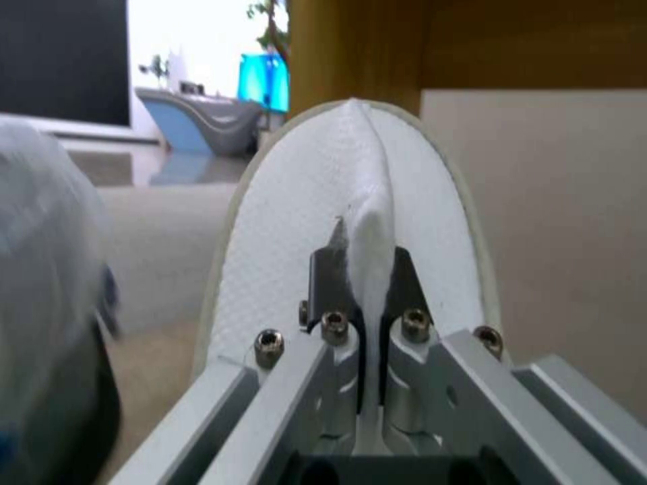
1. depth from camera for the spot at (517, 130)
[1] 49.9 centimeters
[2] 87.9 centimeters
2
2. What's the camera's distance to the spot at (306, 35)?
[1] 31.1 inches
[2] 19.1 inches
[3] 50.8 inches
2
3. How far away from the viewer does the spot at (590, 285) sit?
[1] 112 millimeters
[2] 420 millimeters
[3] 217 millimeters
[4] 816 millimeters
4
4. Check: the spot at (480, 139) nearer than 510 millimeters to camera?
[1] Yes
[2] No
2
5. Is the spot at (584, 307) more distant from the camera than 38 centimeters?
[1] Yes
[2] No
1
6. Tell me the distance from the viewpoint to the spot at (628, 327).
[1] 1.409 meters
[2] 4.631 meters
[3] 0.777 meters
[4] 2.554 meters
3
